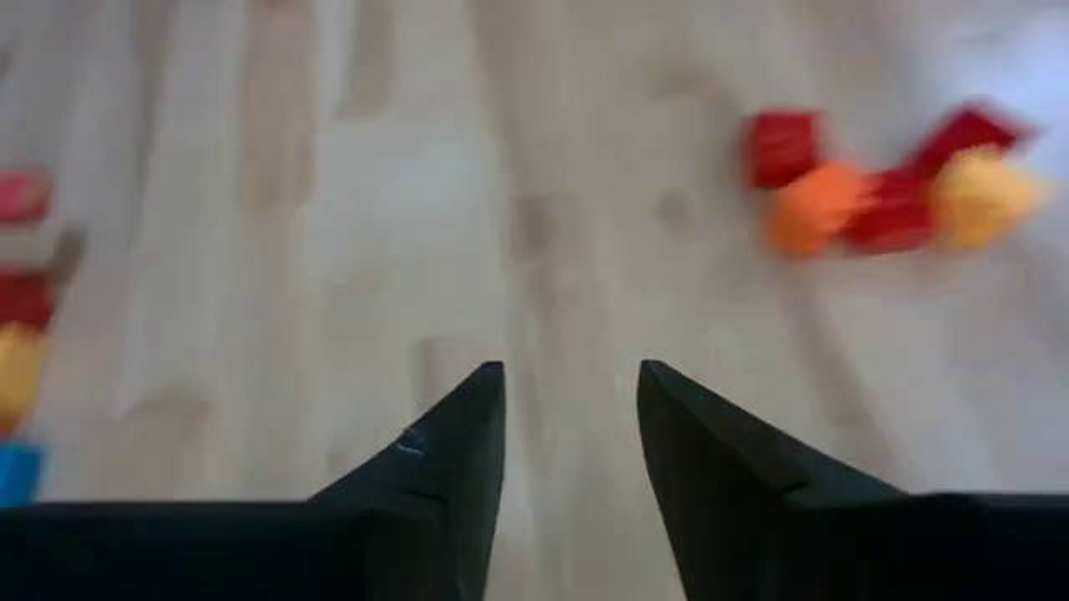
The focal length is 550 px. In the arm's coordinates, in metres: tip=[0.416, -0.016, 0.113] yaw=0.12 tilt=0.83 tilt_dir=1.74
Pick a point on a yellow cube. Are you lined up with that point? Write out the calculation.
Yellow cube: at (986, 192)
Going straight down, the gripper lands at: (575, 479)
Offset right in the picture ≈ 0.171 m
Offset up in the picture ≈ 0.105 m
Picture right, in the arm's axes = (cos(yaw), sin(yaw)) = (cos(0.12), sin(0.12)) = (0.993, 0.120)
Picture up, in the arm's axes = (-sin(yaw), cos(yaw)) = (-0.120, 0.993)
Move = offset right · picture right + offset up · picture up = 0.171 · (0.993, 0.120) + 0.105 · (-0.120, 0.993) = (0.157, 0.125) m
Goal = tip + move = (0.416, -0.016) + (0.157, 0.125) = (0.573, 0.109) m
Distance to move = √(0.157² + 0.125²) = 0.201 m
Lined up (within 0.02 m)? 0.201 ≥ 0.02, so no
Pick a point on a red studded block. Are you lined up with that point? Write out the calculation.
Red studded block: at (780, 136)
Going straight down, the gripper lands at: (575, 479)
Offset right in the picture ≈ 0.099 m
Offset up in the picture ≈ 0.147 m
Picture right, in the arm's axes = (cos(yaw), sin(yaw)) = (cos(0.12), sin(0.12)) = (0.993, 0.120)
Picture up, in the arm's axes = (-sin(yaw), cos(yaw)) = (-0.120, 0.993)
Move = offset right · picture right + offset up · picture up = 0.099 · (0.993, 0.120) + 0.147 · (-0.120, 0.993) = (0.081, 0.158) m
Goal = tip + move = (0.416, -0.016) + (0.081, 0.158) = (0.497, 0.142) m
Distance to move = √(0.081² + 0.158²) = 0.178 m
Lined up (within 0.02 m)? 0.178 ≥ 0.02, so no
